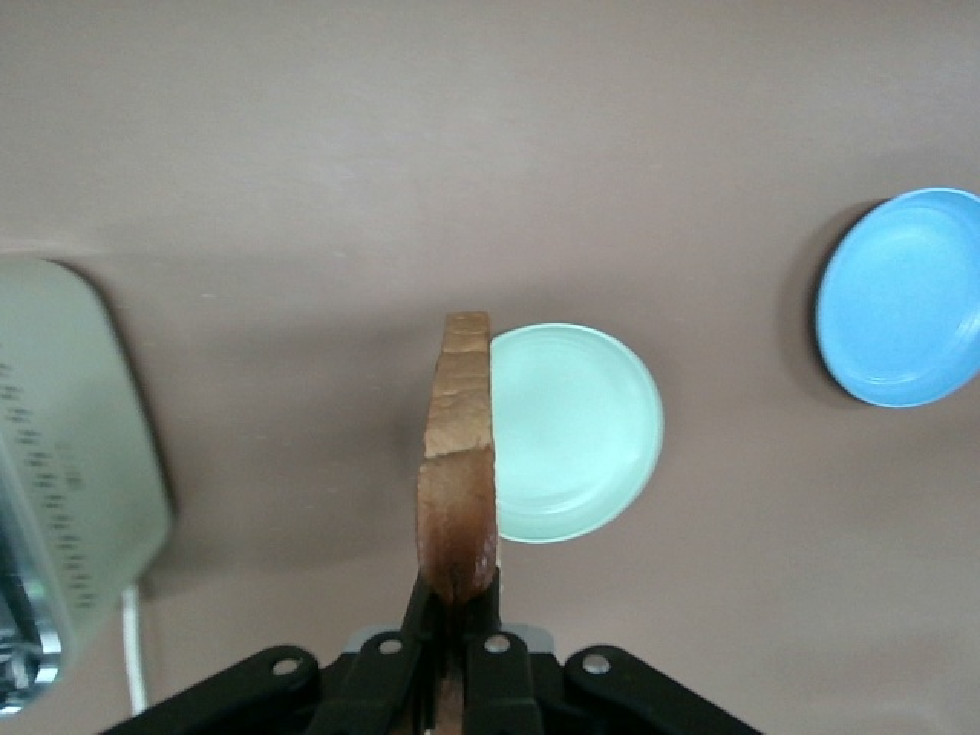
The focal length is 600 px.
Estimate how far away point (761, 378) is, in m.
0.550
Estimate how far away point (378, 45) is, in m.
0.436
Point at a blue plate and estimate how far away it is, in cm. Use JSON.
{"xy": [899, 290], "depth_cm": 54.2}
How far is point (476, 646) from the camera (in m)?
0.117
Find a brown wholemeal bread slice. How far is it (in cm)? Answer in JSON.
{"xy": [457, 498], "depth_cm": 12.8}
